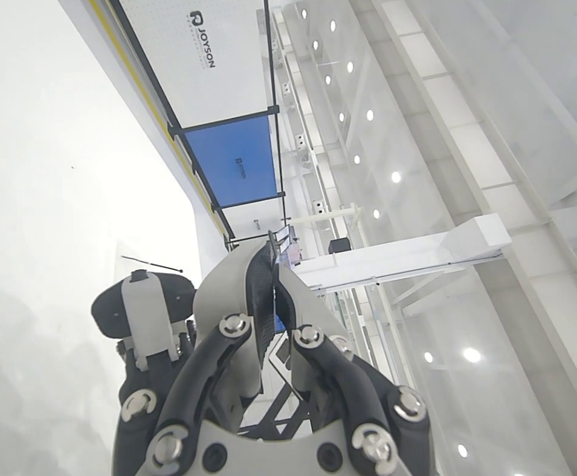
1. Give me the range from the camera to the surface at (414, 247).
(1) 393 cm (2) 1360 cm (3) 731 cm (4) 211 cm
(1) 393 cm
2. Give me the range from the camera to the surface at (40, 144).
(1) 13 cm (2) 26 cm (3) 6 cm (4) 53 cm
(2) 26 cm
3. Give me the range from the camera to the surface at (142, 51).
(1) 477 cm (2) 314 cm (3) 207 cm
(3) 207 cm
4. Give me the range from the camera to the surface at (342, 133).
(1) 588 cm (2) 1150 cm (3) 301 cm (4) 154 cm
(1) 588 cm
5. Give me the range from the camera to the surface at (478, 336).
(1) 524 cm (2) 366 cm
(2) 366 cm
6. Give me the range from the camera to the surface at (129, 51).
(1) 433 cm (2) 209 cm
(2) 209 cm
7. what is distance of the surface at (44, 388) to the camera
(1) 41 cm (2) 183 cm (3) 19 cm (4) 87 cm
(3) 19 cm
